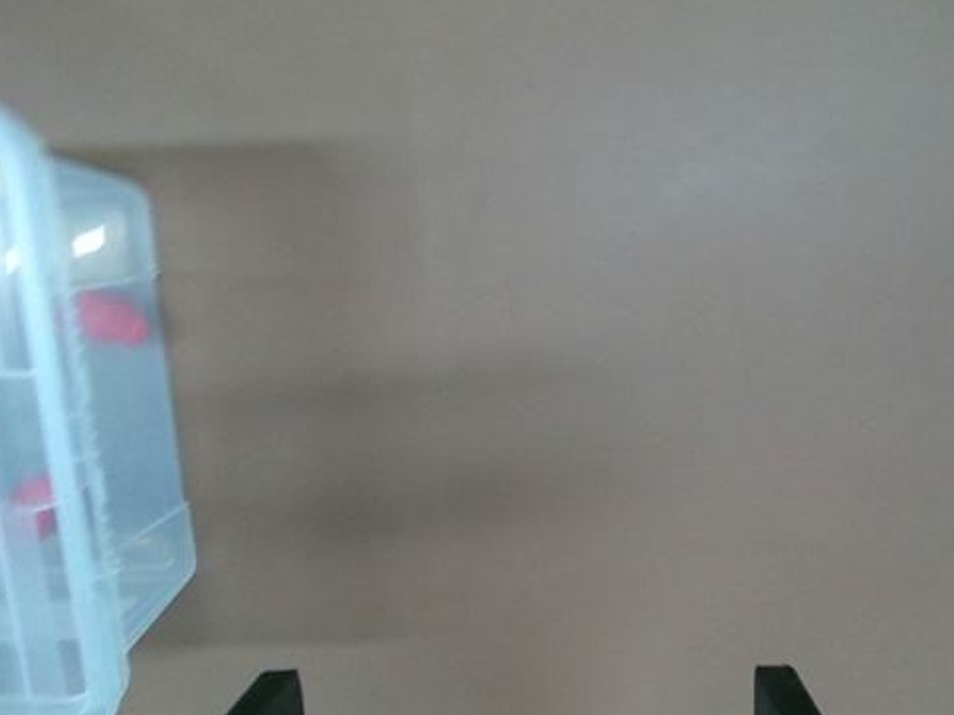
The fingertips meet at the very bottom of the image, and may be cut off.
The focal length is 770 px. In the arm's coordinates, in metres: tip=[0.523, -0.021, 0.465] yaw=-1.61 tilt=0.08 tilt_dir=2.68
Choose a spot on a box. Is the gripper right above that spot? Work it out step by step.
Box: at (62, 460)
Where the gripper would land: (579, 371)
Gap right in the image ~ -0.300 m
Gap up in the image ~ -0.024 m
Image right, in the arm's axes = (cos(yaw), sin(yaw)) = (cos(-1.61), sin(-1.61)) = (-0.039, -0.999)
Image up, in the arm's axes = (-sin(yaw), cos(yaw)) = (0.999, -0.039)
Move = gap right * image right + gap up * image up = -0.300 * (-0.039, -0.999) + (-0.024) * (0.999, -0.039) = (-0.012, 0.301) m
New position = tip + move = (0.523, -0.021) + (-0.012, 0.301) = (0.511, 0.280) m
Length of the move = sqrt((-0.012)**2 + 0.301**2) = 0.301 m
Lined up (within 0.02 m)? 0.301 >= 0.02, so no
